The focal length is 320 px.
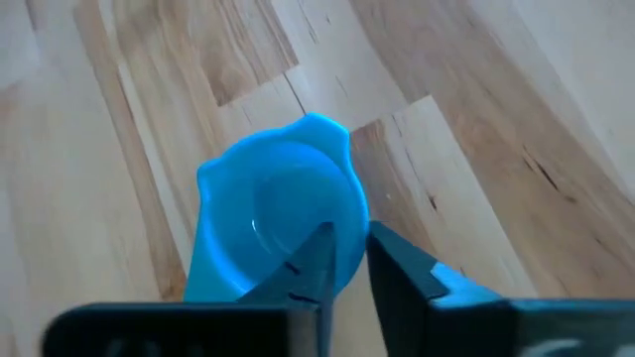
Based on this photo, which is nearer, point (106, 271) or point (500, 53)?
point (500, 53)

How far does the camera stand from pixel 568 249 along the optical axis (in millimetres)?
116

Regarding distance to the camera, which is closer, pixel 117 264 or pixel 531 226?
pixel 531 226

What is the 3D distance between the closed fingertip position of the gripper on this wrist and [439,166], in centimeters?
4.7

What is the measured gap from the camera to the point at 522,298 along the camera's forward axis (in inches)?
4.64

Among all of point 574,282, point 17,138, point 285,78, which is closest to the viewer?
point 574,282

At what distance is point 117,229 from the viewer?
0.518 ft

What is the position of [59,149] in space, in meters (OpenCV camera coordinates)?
(-0.143, -0.016, 0.171)

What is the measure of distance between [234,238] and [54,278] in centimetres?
12.0

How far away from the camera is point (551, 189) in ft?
0.391

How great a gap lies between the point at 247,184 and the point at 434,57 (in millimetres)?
93

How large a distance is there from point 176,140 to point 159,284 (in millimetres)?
69

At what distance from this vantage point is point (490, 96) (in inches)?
5.01

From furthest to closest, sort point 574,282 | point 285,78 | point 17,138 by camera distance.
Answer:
point 17,138, point 285,78, point 574,282

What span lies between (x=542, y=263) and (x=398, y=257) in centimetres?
7.6

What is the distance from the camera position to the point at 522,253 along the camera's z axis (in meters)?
0.119

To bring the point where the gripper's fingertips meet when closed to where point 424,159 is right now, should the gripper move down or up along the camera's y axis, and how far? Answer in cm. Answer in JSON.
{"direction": "up", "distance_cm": 2.7}

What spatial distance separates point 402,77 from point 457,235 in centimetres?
6.9

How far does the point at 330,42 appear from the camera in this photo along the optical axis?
14.4 cm

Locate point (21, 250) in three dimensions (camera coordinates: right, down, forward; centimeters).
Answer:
(-16.1, 3.8, 16.9)

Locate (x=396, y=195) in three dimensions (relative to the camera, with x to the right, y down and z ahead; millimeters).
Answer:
(30, 7, 131)

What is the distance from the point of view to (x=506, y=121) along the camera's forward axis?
0.410 feet

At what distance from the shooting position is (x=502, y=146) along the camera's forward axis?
0.125 metres

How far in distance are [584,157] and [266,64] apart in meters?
0.136

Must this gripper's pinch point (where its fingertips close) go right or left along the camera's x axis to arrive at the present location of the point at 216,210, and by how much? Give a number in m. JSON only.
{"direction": "left", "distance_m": 0.048}

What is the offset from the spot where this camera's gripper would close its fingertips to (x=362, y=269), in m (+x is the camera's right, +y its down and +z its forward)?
(0.005, 0.018, 0.022)

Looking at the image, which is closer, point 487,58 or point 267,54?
point 487,58
